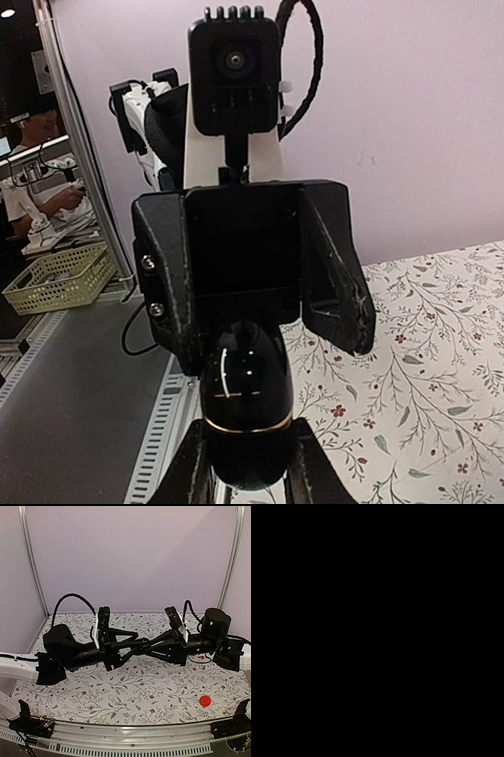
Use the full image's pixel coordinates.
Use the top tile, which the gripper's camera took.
<question>How much must you move, and which ways, to put your fingers on the charging case at (243, 399)?
(A) left 0.1 inches / down 1.0 inches / back 0.4 inches
(B) left 0.1 inches / up 1.0 inches / back 0.4 inches</question>
<answer>(B) left 0.1 inches / up 1.0 inches / back 0.4 inches</answer>
